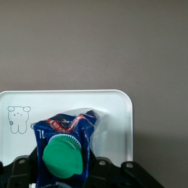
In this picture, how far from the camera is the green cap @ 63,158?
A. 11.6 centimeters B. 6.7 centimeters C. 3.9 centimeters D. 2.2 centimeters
A
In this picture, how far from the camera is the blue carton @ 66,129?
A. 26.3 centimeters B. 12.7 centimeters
B
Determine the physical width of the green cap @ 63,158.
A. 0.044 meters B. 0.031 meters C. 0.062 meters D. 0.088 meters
B
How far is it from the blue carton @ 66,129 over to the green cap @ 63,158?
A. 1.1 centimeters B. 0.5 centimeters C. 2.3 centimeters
C
